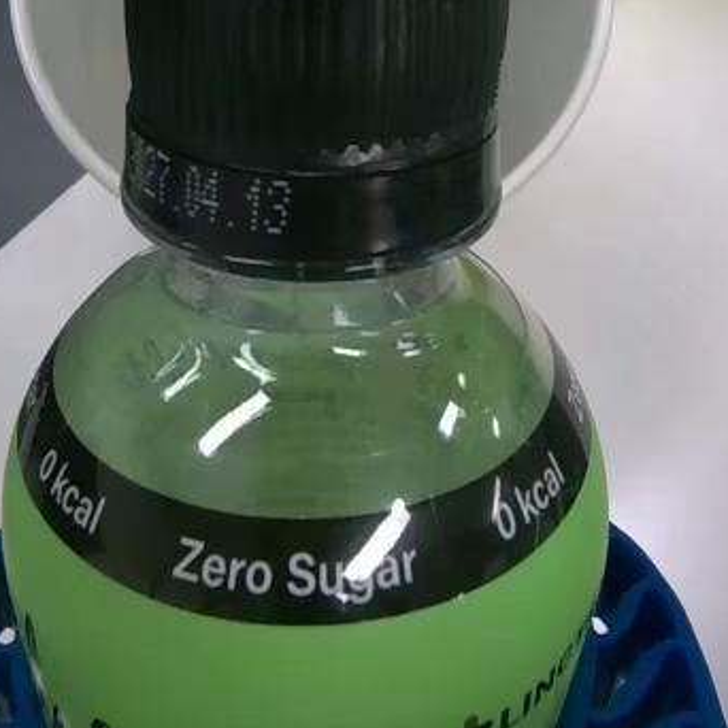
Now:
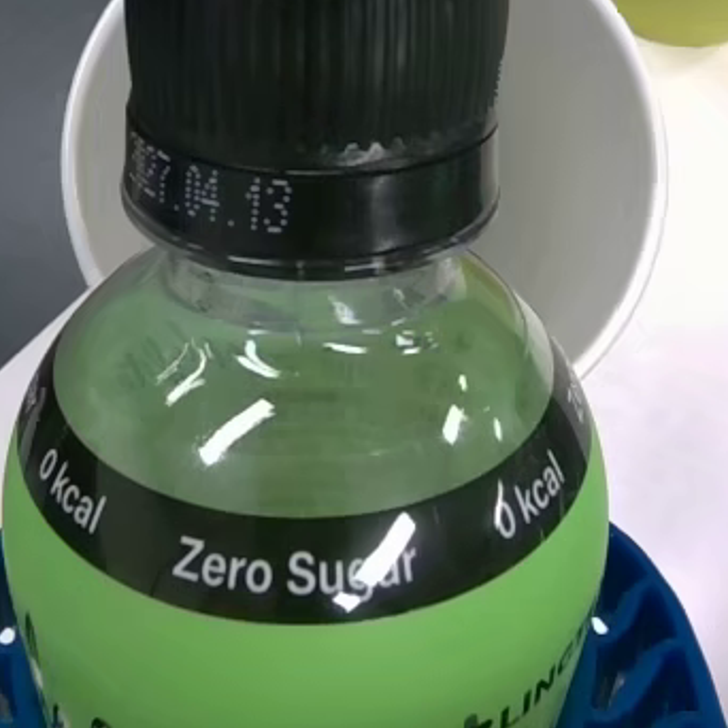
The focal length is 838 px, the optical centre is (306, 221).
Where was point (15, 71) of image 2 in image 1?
[12, 49]
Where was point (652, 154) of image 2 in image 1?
out of view
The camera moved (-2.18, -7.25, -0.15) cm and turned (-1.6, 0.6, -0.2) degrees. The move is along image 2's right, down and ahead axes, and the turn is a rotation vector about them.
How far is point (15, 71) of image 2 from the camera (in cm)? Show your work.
Same point in image 1: (12, 49)
Lens distortion: small
Corrected for the turn = (12, 49) rotated by (1.6, -0.6, 0.2) degrees = (1, 23)
Disparity in y = 23 - 71 = -48 px
Pixels from centre = 23 - 221 = -198 px
Depth = (focal length · move down - pixels from centre · move ahead) / disparity = (838 · (-7.25) - (-198) · (-0.15)) / (-48) = (-6075.5 - 29.7) / (-48) = -6105.2 / (-48) = 127.2 cm
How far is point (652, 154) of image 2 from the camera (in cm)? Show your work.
Same point in image 1: out of view, so can't triangulate
Depth ≈ 28.6 cm
